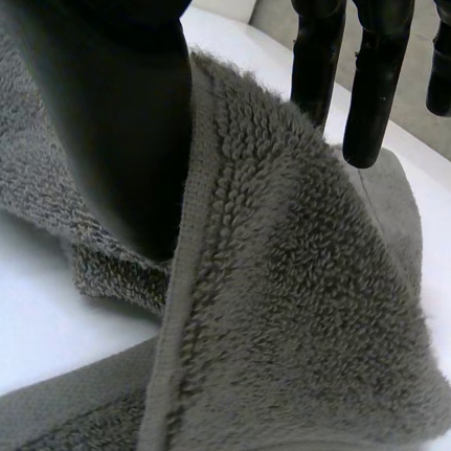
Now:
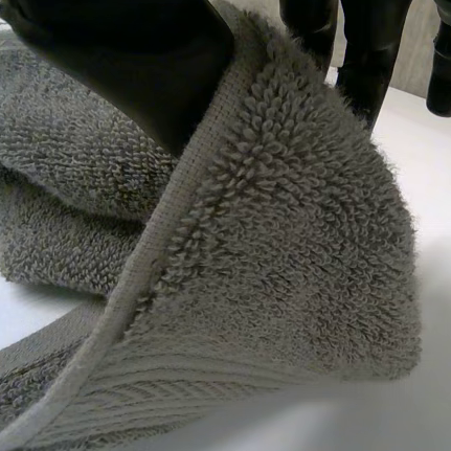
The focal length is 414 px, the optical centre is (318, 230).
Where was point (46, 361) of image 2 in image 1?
[111, 404]
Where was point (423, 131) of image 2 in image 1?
out of view
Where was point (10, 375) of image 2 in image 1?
[76, 417]
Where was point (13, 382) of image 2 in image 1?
[77, 425]
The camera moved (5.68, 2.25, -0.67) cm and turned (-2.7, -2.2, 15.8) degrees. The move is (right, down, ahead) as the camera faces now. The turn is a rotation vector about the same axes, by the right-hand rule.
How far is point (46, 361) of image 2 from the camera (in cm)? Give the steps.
Same point in image 1: (111, 404)
Lens distortion: small
With the camera's turn undone = (111, 404) rotated by (2.7, 2.2, -15.8) degrees = (185, 425)
Parallax in x = 185 - 46 = 139 px
Pixels from centre = 185 - 318 = -133 px
Depth = (focal length * move right - pixels from centre * move ahead) / parallax = (414 * 5.68 - (-133) * (-0.67)) / 139 = (2351.52 - 89.11) / 139 = 2262.41 / 139 = 16.3 cm
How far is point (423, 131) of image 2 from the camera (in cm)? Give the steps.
Same point in image 1: out of view, so can't triangulate
Estimated depth ~ 54.0 cm
